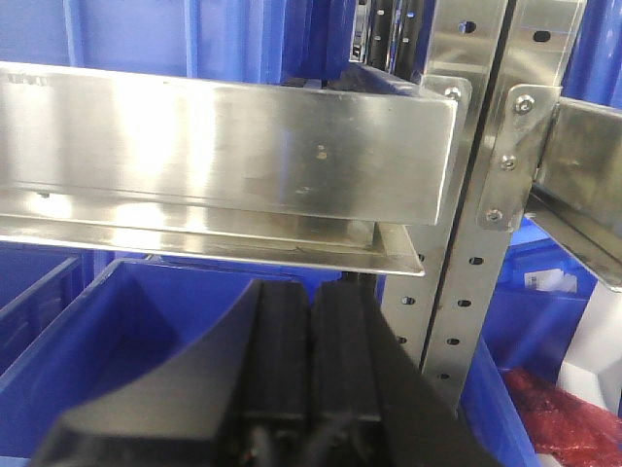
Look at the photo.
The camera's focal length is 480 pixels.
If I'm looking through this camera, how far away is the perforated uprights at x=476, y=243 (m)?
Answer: Around 0.435 meters.
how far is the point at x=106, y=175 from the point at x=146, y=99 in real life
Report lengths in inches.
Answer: The distance is about 1.9 inches.
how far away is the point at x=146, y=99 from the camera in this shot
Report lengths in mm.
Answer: Around 247 millimeters.
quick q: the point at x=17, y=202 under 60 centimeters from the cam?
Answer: yes
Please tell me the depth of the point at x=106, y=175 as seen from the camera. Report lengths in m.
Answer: 0.262 meters or so.
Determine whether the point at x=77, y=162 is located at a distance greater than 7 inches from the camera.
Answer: yes
